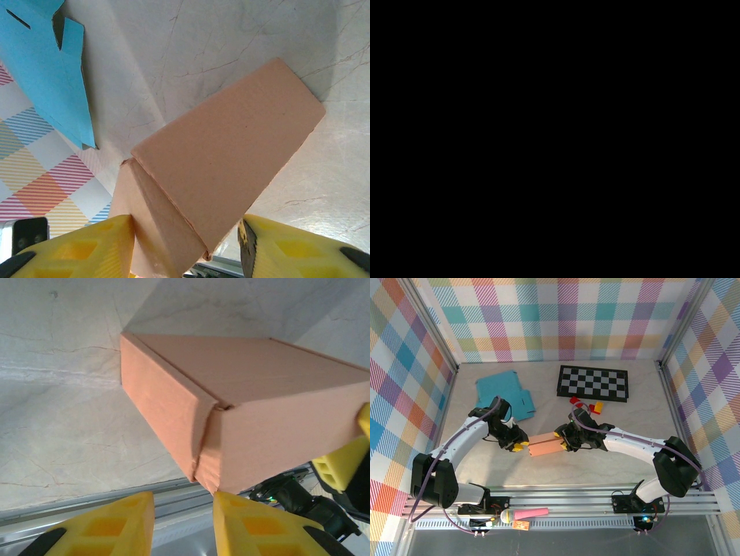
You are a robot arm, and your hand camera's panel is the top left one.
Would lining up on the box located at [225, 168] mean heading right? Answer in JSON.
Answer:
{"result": true}
